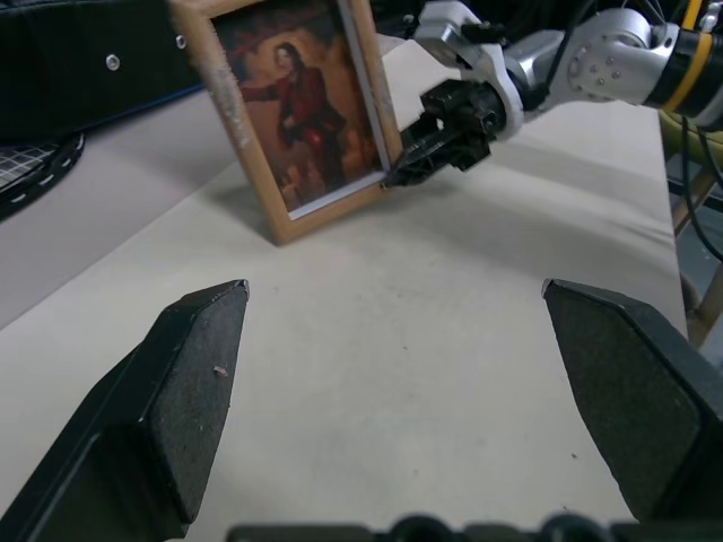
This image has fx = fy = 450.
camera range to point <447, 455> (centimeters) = 21.9
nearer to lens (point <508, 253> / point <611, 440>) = point <611, 440>
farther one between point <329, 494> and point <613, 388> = point <329, 494>
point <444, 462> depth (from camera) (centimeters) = 21.6
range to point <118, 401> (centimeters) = 6.1
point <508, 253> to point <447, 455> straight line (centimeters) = 17.1
